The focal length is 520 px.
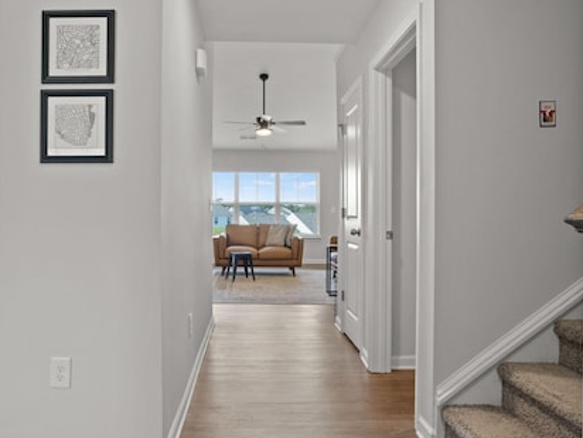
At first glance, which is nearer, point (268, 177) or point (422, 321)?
point (422, 321)

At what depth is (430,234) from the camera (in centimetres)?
237

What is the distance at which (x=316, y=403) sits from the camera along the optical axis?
285 cm

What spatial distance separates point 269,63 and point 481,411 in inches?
176

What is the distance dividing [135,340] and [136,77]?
3.43 ft

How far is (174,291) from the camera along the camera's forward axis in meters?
2.37

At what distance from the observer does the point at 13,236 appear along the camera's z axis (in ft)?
6.53

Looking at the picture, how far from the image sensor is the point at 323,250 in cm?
1113

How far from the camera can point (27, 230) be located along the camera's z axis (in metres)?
1.99

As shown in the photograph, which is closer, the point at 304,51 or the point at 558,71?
the point at 558,71

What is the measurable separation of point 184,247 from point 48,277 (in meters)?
0.84

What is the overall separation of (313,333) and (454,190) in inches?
98.2

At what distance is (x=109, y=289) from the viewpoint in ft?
6.60

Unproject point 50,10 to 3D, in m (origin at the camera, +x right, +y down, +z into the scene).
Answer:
(-0.96, -0.83, 1.98)

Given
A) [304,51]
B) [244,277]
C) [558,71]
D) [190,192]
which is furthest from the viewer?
[244,277]

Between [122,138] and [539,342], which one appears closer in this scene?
[122,138]

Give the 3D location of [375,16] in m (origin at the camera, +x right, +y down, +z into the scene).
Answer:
(0.55, -1.33, 3.43)

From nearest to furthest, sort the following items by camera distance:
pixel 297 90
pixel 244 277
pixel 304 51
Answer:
1. pixel 304 51
2. pixel 297 90
3. pixel 244 277

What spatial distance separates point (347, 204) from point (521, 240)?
2.13 meters

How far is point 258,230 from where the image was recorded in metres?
9.41

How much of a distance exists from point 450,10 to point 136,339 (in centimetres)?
193

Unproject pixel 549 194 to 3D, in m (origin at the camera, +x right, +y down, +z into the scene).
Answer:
(1.13, -0.11, 2.37)

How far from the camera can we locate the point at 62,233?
2.00m
